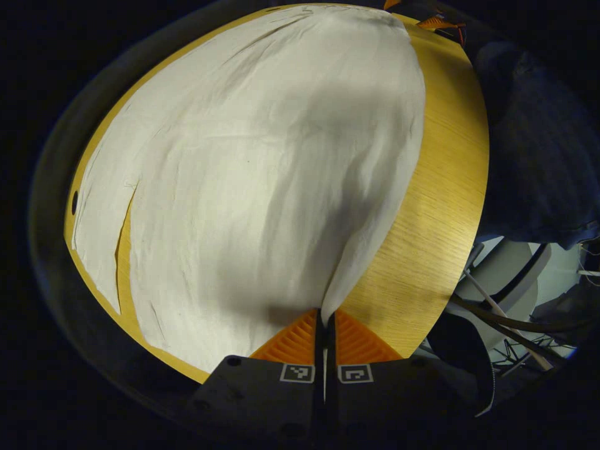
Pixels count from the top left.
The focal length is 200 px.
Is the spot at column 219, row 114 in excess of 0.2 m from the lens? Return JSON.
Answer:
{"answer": false}
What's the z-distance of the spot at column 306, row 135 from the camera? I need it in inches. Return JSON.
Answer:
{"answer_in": 5.1}
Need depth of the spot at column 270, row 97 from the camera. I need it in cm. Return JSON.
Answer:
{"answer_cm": 13.6}
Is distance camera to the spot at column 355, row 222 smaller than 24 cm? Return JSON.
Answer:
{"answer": true}
